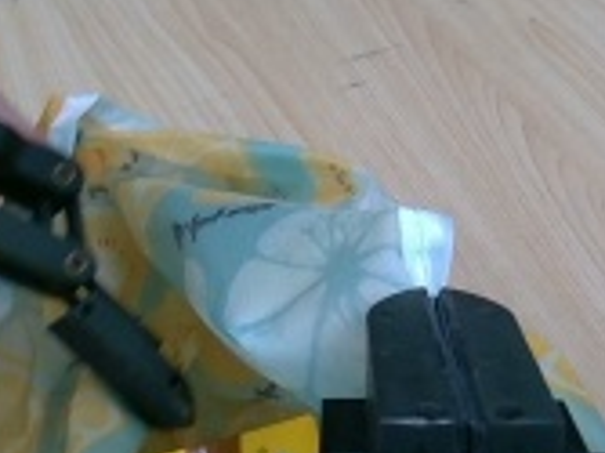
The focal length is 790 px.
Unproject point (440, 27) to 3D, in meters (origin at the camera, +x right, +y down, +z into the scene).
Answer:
(0.078, -0.111, 0.449)

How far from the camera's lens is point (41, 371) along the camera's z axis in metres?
0.185

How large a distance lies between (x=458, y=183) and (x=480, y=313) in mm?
262

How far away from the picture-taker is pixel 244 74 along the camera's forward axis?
42.6 cm

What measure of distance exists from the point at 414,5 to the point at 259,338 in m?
0.368

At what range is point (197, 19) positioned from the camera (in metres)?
0.460

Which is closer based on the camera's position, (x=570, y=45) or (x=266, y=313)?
(x=266, y=313)

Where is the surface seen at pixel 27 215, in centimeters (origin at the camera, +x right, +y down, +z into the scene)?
(-6.4, -0.2, 19.1)

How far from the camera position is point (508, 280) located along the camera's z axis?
0.327 meters

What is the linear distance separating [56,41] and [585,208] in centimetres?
29.3

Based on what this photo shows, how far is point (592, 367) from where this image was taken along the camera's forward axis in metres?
0.297

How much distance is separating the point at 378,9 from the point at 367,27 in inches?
0.70

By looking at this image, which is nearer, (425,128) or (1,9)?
(425,128)

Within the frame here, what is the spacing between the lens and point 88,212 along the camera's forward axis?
0.190 meters

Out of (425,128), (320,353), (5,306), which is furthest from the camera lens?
(425,128)

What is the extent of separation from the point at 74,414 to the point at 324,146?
228mm

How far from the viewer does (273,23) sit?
0.455 meters

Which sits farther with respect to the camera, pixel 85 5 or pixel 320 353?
pixel 85 5

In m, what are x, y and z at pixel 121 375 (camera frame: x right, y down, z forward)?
(-0.041, 0.034, 0.182)

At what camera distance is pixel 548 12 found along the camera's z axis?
45.5 cm

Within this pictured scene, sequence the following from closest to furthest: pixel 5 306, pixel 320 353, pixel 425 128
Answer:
pixel 320 353 → pixel 5 306 → pixel 425 128

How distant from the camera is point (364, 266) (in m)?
0.129

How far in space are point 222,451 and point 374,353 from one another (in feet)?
0.269
